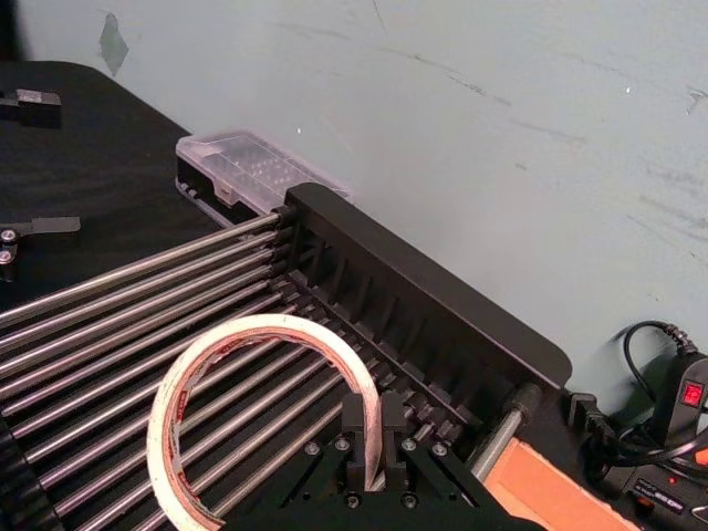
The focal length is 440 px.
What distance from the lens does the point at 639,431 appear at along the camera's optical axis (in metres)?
0.280

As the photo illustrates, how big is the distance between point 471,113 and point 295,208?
0.146 m

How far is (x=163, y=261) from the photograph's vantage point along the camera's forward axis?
0.818ft

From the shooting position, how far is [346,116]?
0.390m

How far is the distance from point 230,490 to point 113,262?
209 mm

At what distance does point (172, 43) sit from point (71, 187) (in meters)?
0.226

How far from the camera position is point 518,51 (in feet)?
0.924

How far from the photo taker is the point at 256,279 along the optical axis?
33.1 cm

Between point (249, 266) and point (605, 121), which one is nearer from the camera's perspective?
point (605, 121)

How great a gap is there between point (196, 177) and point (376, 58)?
0.194 metres

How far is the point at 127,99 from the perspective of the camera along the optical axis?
0.577 metres

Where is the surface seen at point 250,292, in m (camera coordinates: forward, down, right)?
(0.331, 0.016, -0.081)

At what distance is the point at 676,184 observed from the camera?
0.834 ft

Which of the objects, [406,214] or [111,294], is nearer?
[111,294]

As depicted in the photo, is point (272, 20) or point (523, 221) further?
point (272, 20)

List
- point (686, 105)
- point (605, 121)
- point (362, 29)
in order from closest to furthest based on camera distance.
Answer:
point (686, 105), point (605, 121), point (362, 29)

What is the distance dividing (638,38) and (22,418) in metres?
0.395

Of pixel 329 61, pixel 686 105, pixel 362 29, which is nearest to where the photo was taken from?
pixel 686 105

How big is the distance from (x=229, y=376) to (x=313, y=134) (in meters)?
0.251

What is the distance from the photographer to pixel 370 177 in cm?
39.8

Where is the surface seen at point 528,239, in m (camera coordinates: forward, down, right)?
(0.324, -0.024, 0.128)

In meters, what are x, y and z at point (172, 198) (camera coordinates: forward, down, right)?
(0.424, -0.072, -0.181)

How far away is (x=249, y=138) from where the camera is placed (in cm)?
44.7
